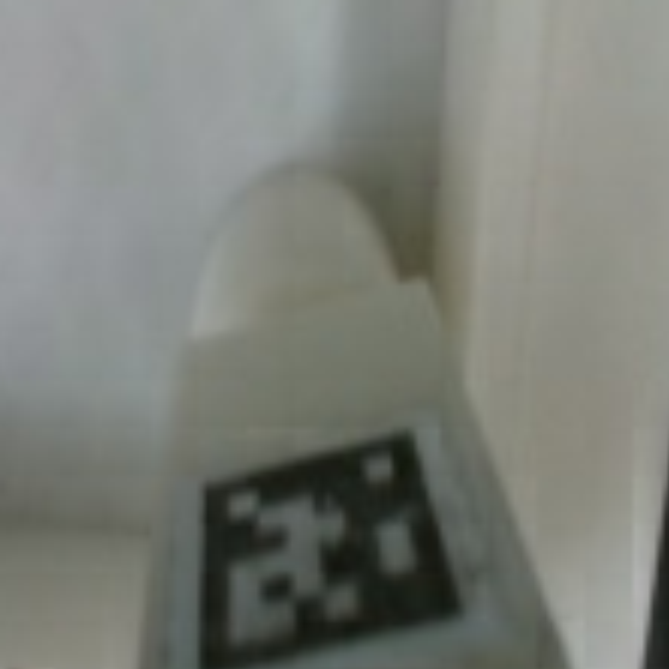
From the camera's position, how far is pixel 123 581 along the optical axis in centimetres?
13.9

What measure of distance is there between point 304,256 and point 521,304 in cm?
2.7

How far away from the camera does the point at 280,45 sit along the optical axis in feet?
0.437

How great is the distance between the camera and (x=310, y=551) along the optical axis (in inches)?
3.25

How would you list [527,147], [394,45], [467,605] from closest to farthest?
[467,605] → [527,147] → [394,45]

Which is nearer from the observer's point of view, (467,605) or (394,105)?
(467,605)

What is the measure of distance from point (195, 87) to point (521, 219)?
4.7 centimetres

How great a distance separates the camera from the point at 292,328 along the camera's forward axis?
4.26 inches

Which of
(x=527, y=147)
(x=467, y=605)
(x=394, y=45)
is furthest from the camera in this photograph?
(x=394, y=45)

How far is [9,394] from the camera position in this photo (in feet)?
0.457

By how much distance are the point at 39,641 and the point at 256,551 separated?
0.188 ft

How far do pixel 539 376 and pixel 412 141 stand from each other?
0.029 m

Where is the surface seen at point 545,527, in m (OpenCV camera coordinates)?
(0.027, 0.014, 0.124)

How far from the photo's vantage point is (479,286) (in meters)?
0.117

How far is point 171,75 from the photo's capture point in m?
0.133

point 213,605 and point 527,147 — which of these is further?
point 527,147

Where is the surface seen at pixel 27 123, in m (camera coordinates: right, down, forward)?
(-0.044, -0.017, 0.132)

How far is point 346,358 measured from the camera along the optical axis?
102mm

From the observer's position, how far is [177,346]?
0.461 feet

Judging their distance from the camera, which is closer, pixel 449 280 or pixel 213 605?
pixel 213 605

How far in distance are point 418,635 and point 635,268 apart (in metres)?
0.056

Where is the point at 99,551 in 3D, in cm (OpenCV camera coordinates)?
(-3.5, 1.8, 14.2)

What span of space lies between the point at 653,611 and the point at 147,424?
84mm
